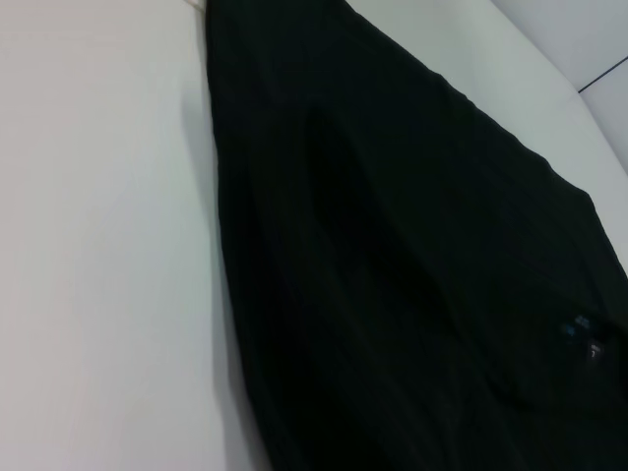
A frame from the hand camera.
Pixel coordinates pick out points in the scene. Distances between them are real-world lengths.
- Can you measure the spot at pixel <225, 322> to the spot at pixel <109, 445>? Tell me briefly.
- roughly 0.061 metres
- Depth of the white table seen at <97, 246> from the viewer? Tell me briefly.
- About 0.184 metres.
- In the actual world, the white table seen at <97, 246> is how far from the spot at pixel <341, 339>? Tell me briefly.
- Roughly 0.090 metres in a straight line.
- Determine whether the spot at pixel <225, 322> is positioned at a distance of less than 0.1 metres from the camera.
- No.
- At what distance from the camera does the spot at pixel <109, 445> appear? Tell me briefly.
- 0.153 metres.
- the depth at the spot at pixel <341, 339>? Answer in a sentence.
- I'd estimate 0.217 metres.
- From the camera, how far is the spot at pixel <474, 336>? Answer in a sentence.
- The camera is 0.319 metres from the spot at pixel <474, 336>.
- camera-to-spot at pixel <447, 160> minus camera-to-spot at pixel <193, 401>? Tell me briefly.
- Roughly 0.258 metres farther from the camera.
